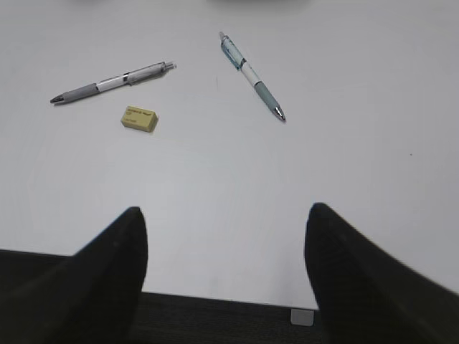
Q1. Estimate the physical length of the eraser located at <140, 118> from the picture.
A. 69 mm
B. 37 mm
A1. B

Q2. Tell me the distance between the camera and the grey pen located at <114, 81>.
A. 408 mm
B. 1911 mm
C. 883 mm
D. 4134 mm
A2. A

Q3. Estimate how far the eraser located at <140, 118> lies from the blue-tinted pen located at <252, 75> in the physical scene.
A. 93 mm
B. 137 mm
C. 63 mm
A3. B

